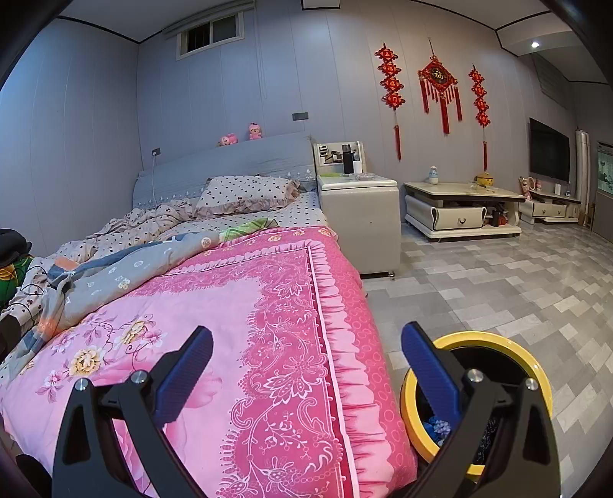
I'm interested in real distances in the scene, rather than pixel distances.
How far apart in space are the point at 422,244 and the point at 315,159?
3.981 ft

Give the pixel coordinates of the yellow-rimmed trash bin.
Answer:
(536,368)

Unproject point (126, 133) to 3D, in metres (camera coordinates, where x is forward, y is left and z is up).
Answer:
(1.796, 2.056, 1.456)

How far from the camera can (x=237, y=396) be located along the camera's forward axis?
0.815 feet

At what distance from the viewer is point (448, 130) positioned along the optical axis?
2.003 m

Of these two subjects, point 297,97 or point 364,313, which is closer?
point 364,313

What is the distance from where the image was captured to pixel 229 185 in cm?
174.1

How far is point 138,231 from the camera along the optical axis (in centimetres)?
141.0

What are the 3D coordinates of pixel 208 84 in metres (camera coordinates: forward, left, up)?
(1.855, 1.053, 1.912)

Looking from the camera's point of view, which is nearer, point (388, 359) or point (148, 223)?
point (388, 359)

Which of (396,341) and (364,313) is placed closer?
(364,313)

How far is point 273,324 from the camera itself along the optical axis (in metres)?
0.387

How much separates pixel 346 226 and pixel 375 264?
312mm

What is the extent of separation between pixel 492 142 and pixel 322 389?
335.9 cm

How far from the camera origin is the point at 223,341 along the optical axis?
0.365m

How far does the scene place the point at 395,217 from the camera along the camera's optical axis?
1284 mm

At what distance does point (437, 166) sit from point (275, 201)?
1896 mm

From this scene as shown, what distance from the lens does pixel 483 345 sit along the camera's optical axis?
31.9 cm
